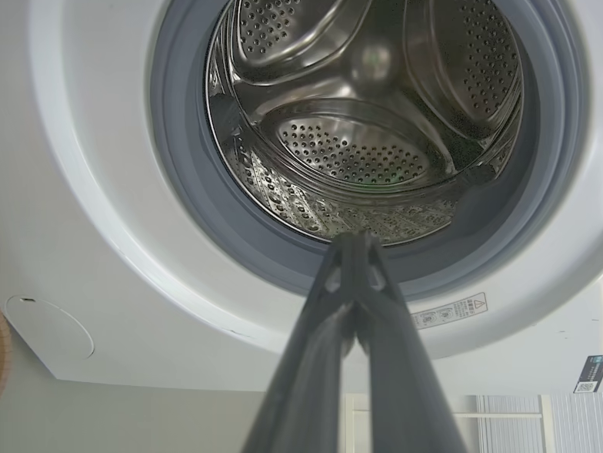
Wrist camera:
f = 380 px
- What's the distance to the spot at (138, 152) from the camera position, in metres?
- 0.357 metres.
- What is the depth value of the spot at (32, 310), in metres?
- 0.488 metres.
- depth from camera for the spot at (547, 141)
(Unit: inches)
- 10.6 inches.
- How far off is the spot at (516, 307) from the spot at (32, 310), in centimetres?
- 54.3 centimetres.
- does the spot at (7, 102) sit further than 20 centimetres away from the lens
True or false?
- True.
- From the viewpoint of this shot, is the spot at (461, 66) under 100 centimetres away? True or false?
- True.
